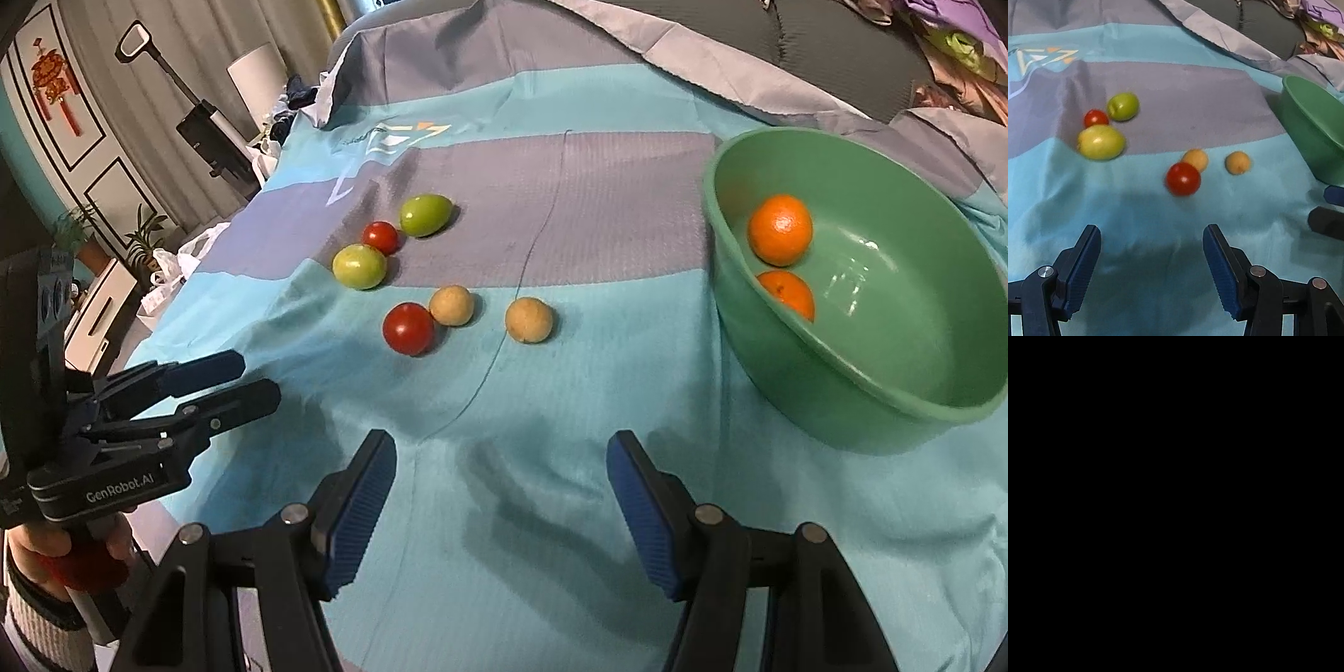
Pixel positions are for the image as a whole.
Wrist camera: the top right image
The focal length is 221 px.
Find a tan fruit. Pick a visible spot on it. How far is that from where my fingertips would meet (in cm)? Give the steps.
Where the fingertips would meet: at (1154, 228), depth ~ 13.1 cm
Tan fruit: at (1195, 160), depth ~ 21.1 cm
Forward = object depth - fingertip depth = 21.1 - 13.1 = 8.0 cm
Right of the fingertips ~ 4.0 cm
Down from the fingertips ~ -4.6 cm
Distance = sqrt(forward**2 + right**2 + down**2) = sqrt(8.0**2 + 4.0**2 + (-4.6)**2) = 10.1 cm
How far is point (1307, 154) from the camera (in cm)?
23.9
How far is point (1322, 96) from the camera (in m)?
0.311
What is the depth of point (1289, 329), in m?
0.127
